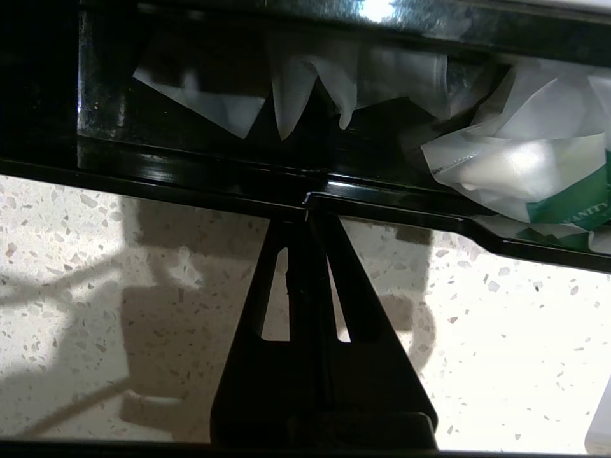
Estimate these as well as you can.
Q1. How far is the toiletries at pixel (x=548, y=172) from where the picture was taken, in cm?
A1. 11.9 cm

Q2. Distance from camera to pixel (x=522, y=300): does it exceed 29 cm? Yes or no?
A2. no

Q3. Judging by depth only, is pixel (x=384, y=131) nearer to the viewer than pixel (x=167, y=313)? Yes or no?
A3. yes

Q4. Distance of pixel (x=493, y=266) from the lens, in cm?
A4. 16.3 cm

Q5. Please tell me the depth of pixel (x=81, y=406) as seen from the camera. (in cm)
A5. 17.7 cm

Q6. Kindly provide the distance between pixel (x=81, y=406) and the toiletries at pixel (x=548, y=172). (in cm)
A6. 20.3 cm

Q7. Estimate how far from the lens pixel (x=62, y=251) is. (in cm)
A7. 15.7 cm

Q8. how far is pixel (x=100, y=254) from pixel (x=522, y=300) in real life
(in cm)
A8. 16.9 cm

